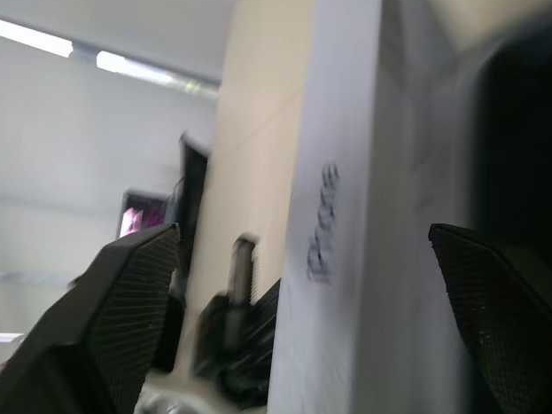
Tell me how far into the scene pixel [495, 285] sits, measured from the camera.
1: 1.3 in
2: 2.8 in
3: 6.1 in
=> 2: 2.8 in
Tell me how far into the scene pixel [338, 152] sits, measured from the camera.
1: 22.7 in
2: 12.4 in
3: 3.7 in
4: 6.8 in
=> 3: 3.7 in
Tell me how far into the scene pixel [502, 403] sits, measured from the camera.
1: 1.5 in
2: 2.7 in
3: 0.8 in
4: 0.5 in
=> 2: 2.7 in
